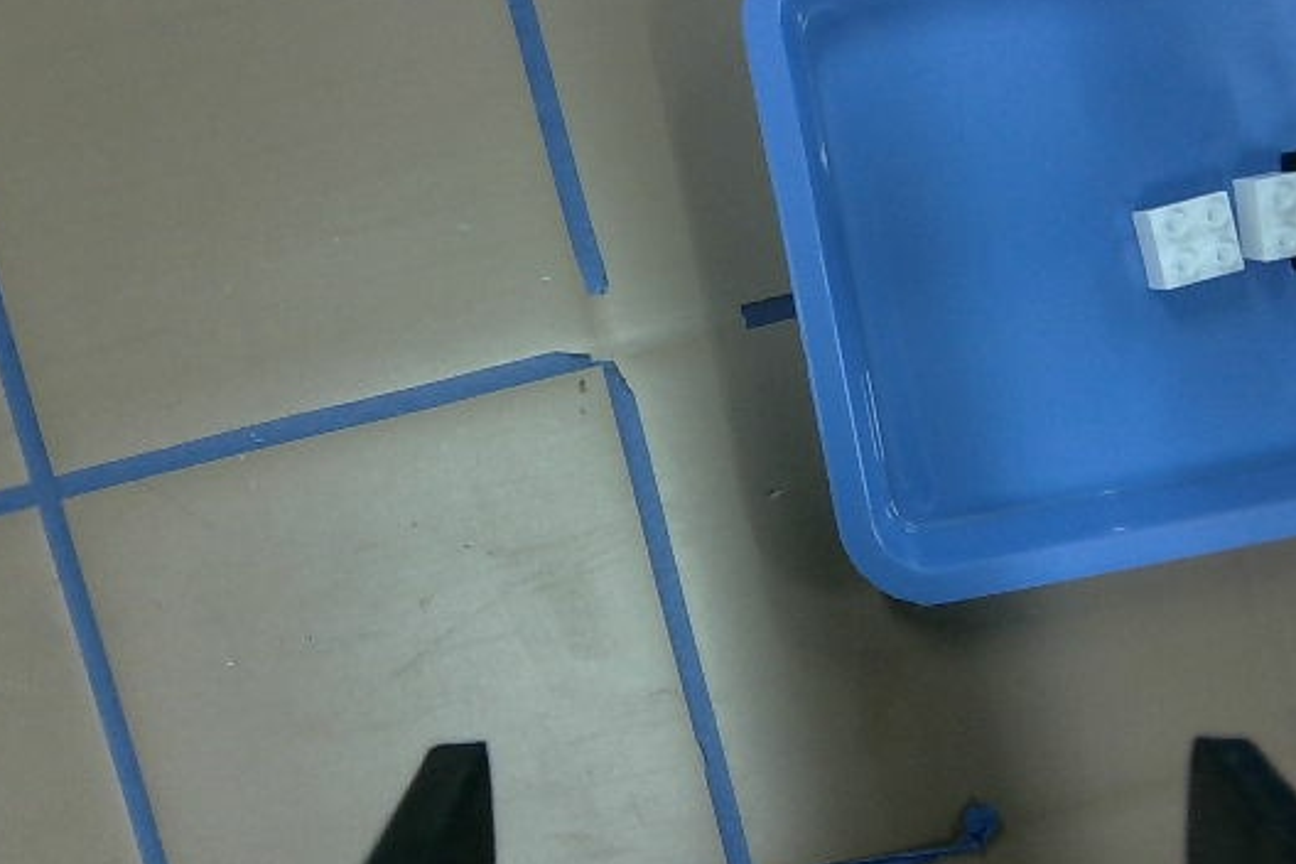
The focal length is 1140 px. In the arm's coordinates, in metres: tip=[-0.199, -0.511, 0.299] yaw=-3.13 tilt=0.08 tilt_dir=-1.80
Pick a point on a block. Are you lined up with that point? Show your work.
Block: pixel (1189, 246)
Going straight down, the gripper lands at: (779, 459)
Gap right in the image ≈ 0.161 m
Gap up in the image ≈ 0.082 m
Image right, in the arm's axes = (cos(yaw), sin(yaw)) = (cos(-3.13), sin(-3.13)) = (-1.000, -0.012)
Image up, in the arm's axes = (-sin(yaw), cos(yaw)) = (0.012, -1.000)
Move = gap right · image right + gap up · image up = 0.161 · (-1.000, -0.012) + 0.082 · (0.012, -1.000) = (-0.160, -0.084) m
Target = tip + move = (-0.199, -0.511) + (-0.160, -0.084) = (-0.359, -0.595) m
Length of the move = √((-0.160)² + (-0.084)²) = 0.181 m
Lined up (within 0.02 m)? 0.181 ≥ 0.02, so no
